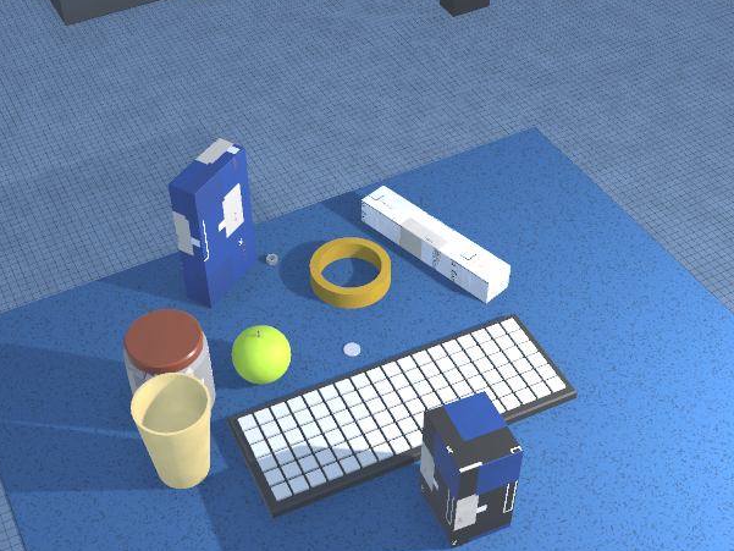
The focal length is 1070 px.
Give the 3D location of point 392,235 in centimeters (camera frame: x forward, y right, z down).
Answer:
(134.5, 3.2, -5.1)

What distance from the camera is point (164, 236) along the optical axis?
7.876 feet

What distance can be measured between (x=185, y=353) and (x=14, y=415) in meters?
0.230

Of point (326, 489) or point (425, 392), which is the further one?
point (425, 392)

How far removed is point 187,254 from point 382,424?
302mm

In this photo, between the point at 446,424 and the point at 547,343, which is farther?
the point at 547,343

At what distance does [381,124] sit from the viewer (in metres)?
2.693

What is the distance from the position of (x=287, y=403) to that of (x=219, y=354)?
117 mm

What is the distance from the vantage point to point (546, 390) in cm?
116.3

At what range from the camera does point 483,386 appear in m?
1.167

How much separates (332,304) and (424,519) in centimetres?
30.9

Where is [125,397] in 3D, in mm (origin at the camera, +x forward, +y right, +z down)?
(1174, -268, 135)

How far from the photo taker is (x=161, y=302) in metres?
1.277

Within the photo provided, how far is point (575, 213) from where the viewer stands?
1390 millimetres

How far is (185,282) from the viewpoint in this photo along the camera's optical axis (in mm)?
1263

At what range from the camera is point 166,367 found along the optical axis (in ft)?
3.495

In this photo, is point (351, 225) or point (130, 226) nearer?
point (351, 225)
